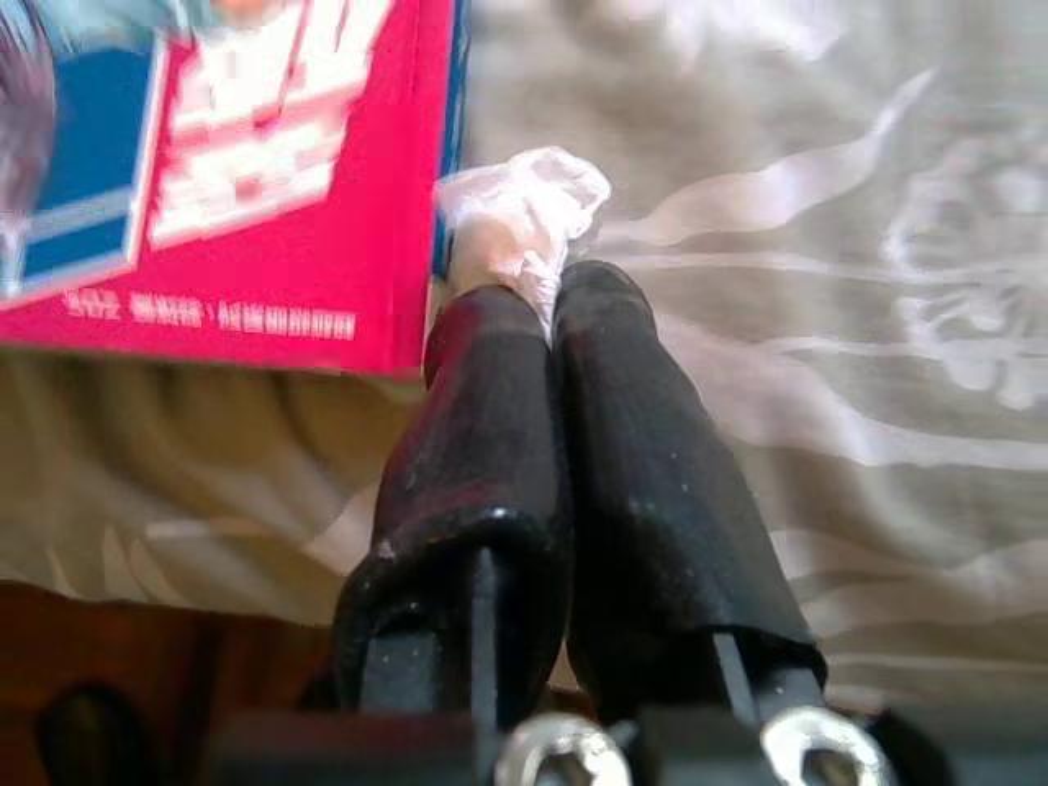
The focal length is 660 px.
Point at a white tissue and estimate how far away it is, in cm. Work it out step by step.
Position in the image: (514, 213)
Opposite edges: (438, 190), (568, 248)
Size in the image = √((568 - 438)² + (248 - 190)²) = 142 px
True size ≈ 2.5 cm
Distance = focal length × true size / size in the image = 660 × 2.5 / 142 = 11.6 cm
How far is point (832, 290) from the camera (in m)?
0.135
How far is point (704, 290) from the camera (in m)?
0.134
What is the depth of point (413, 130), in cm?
11.5
